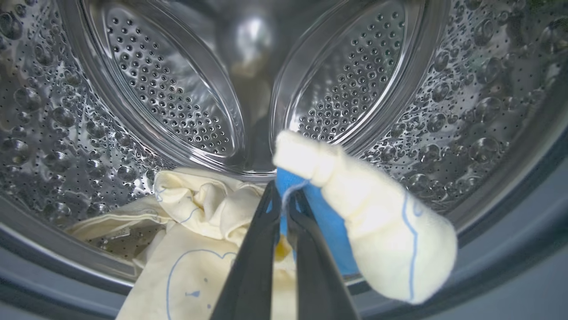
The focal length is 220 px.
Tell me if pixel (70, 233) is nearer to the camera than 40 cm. Yes.
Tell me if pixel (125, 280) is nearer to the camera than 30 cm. Yes.
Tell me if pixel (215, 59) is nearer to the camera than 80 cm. Yes.
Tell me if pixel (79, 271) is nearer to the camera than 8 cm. No.
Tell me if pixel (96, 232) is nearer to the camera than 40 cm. Yes.
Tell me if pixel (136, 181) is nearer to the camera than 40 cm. Yes.
